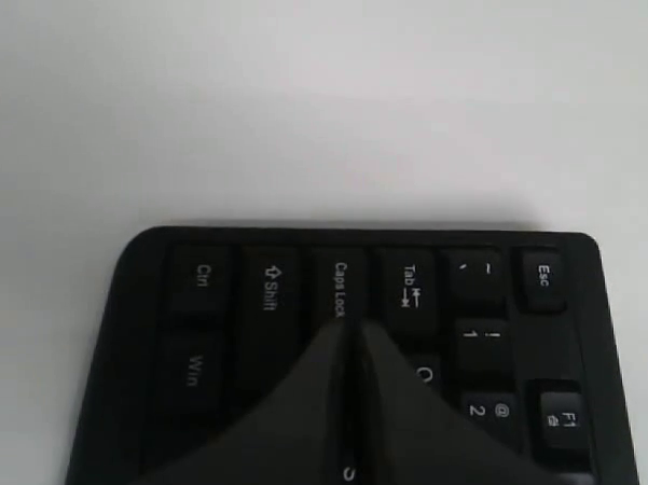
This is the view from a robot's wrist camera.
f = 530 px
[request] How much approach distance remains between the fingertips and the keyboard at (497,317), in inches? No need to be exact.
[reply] approx. 1 in
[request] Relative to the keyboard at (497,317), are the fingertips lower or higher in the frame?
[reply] lower
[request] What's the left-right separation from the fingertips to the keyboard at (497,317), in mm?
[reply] 41 mm to the right
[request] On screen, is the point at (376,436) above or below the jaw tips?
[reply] below
